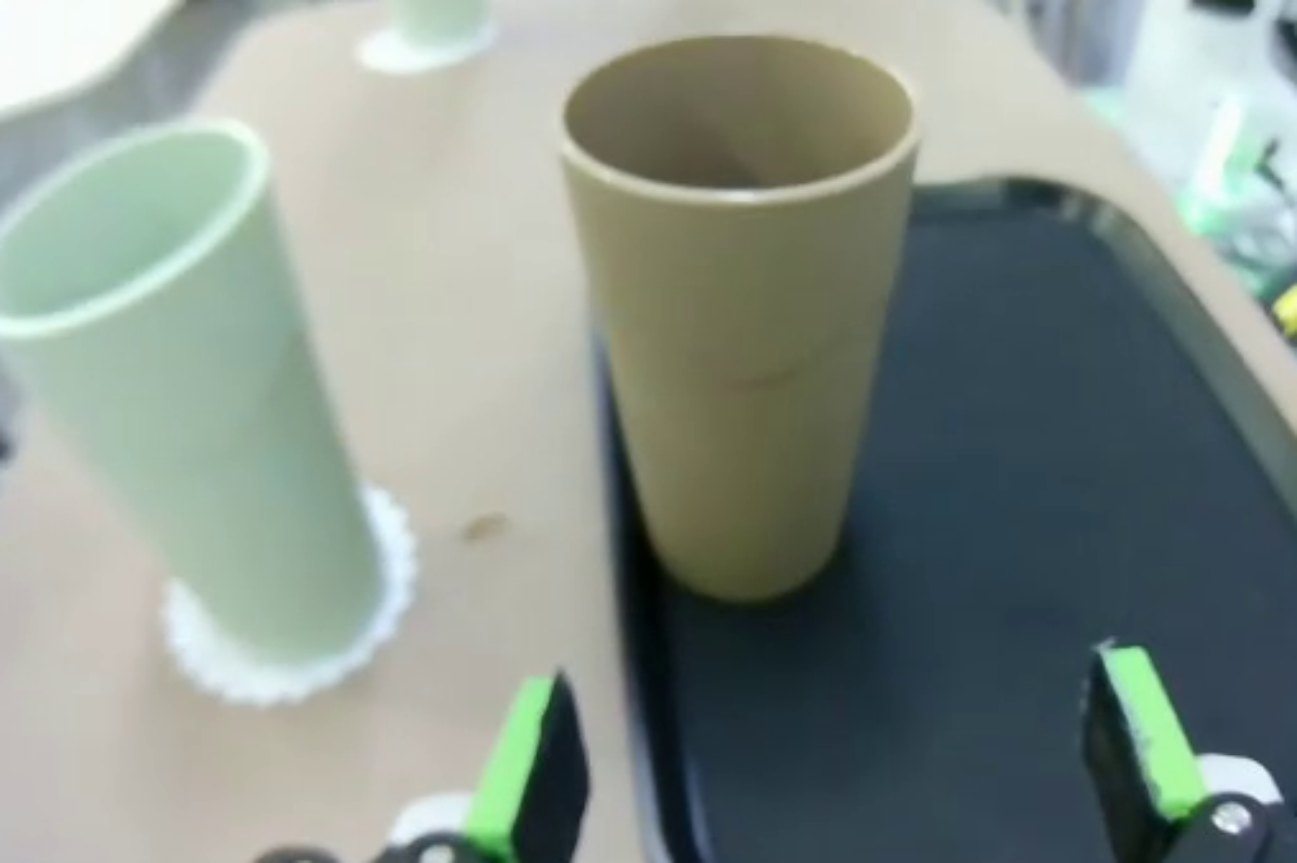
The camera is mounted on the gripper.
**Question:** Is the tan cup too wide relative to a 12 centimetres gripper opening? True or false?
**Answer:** false

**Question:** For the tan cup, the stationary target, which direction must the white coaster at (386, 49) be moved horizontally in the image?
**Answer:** right

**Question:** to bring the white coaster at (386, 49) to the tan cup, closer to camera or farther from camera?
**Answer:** closer

